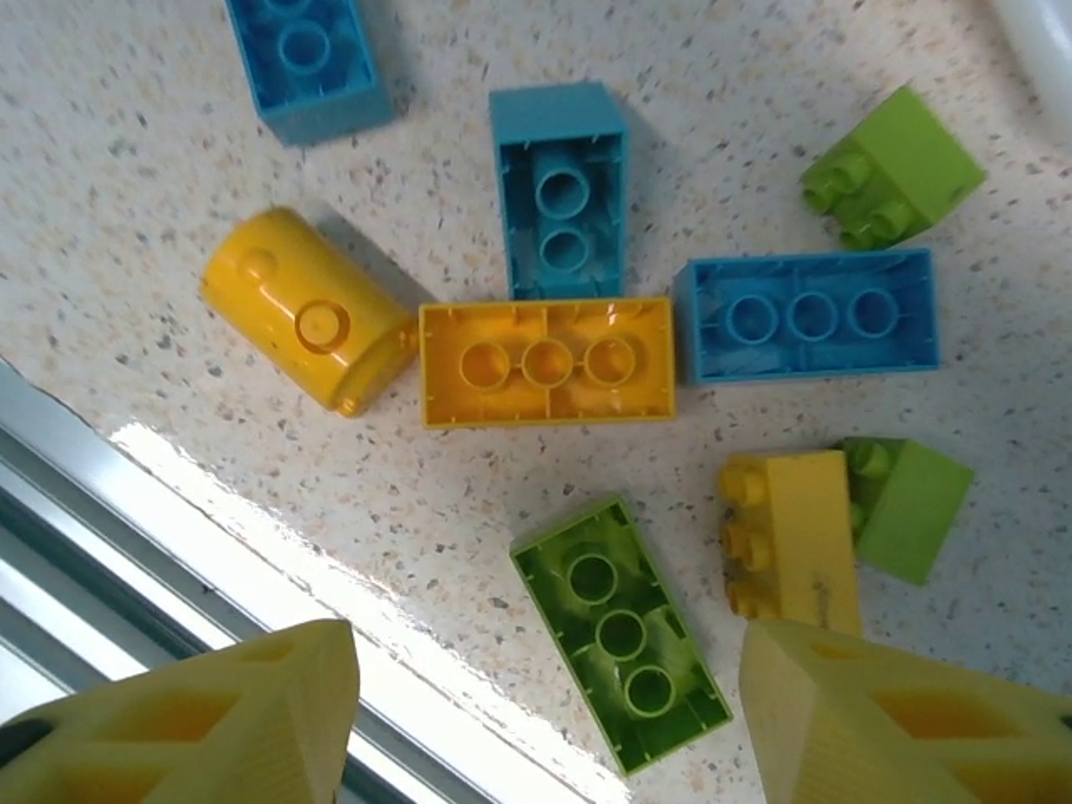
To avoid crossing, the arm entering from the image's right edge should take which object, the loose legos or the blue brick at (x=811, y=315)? The blue brick
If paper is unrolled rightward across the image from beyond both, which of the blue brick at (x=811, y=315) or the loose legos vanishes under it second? The blue brick
